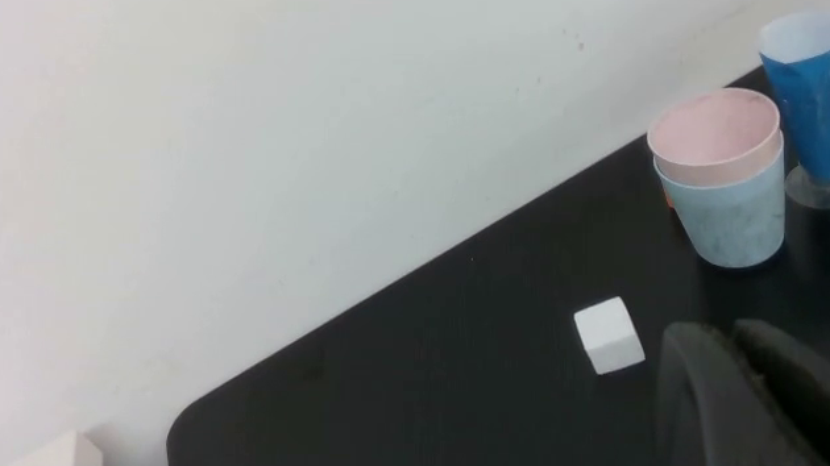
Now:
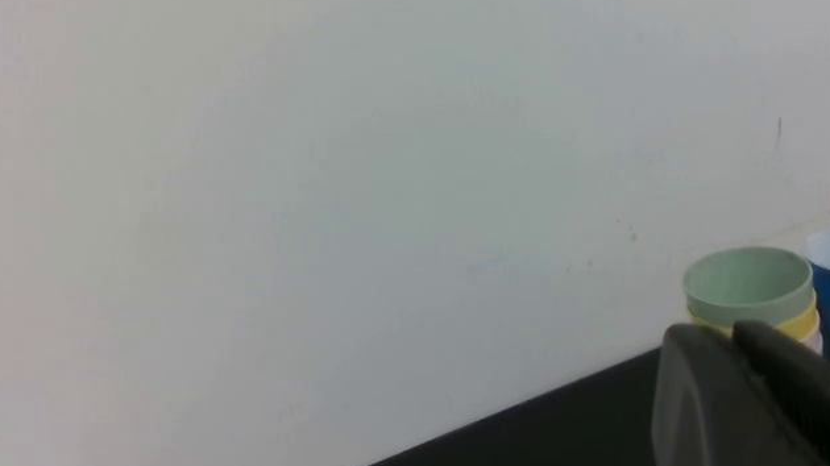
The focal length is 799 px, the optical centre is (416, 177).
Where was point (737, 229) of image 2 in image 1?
[686, 19]
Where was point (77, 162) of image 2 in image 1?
out of view
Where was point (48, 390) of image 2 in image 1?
[1, 298]
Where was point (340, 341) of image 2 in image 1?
[295, 200]
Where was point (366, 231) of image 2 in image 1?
[301, 86]
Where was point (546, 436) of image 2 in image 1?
[513, 257]
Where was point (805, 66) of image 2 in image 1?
out of view
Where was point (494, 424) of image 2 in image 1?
[462, 251]
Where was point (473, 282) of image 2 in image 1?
[422, 119]
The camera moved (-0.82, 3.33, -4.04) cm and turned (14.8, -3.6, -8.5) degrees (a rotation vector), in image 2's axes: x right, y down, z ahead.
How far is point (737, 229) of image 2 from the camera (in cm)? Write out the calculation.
Match in image 1: (686, 19)
Lens distortion: small
Corrected for the turn = (686, 19) rotated by (-14.8, 3.6, 8.5) degrees = (745, 271)
Disparity in y = 271 - 229 = 42 px
Pixels from centre = 271 - 177 = 94 px
Depth = (focal length × move down - pixels from centre × move ahead) / disparity = (799 × 3.33 - 94 × (-4.04)) / 42 = (2660.67 - (-379.76)) / 42 = 3040.43 / 42 = 72.4 cm
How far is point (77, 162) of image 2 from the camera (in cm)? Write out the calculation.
Match in image 1: out of view, so can't triangulate
Depth ≈ 56.6 cm
